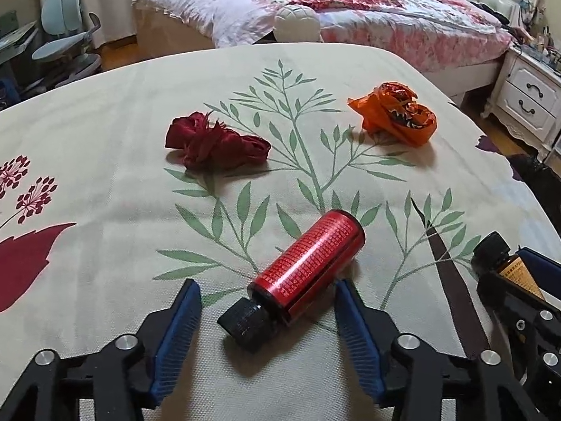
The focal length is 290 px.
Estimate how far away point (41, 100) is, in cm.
25.9
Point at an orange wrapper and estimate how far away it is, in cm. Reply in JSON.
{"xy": [390, 108], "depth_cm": 17.6}
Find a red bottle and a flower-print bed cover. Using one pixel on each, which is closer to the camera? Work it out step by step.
Red bottle: at (287, 286), depth ≈ 10.5 cm
Flower-print bed cover: at (71, 228), depth ≈ 14.2 cm
Depths: 10.5 < 14.2
Answer: red bottle
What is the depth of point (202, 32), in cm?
58.9
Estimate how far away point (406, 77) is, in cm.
28.0
